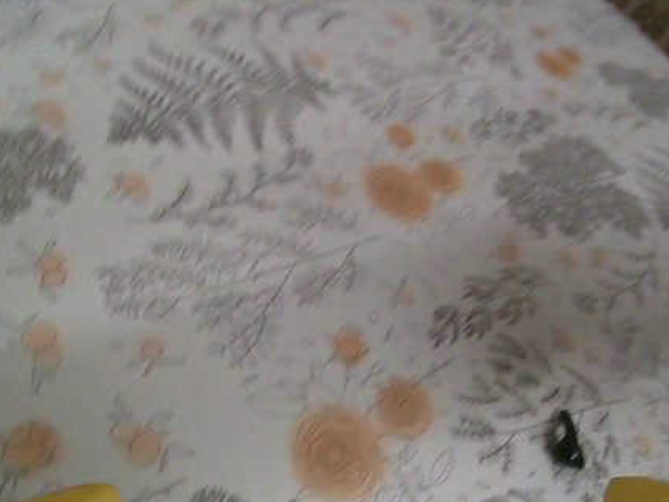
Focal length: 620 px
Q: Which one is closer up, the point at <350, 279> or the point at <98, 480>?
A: The point at <98, 480>.
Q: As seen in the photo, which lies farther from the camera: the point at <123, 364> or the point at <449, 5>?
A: The point at <449, 5>.
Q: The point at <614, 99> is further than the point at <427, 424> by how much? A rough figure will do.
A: Roughly 29 cm.
